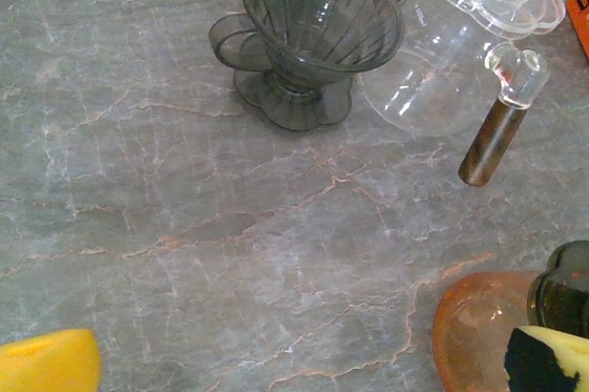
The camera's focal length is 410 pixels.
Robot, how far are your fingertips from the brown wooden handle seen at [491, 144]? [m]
0.232 m.
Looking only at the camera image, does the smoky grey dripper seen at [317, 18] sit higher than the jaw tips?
Yes.
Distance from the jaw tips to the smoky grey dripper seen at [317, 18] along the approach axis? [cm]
25.4 cm.
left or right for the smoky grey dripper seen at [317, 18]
Right.
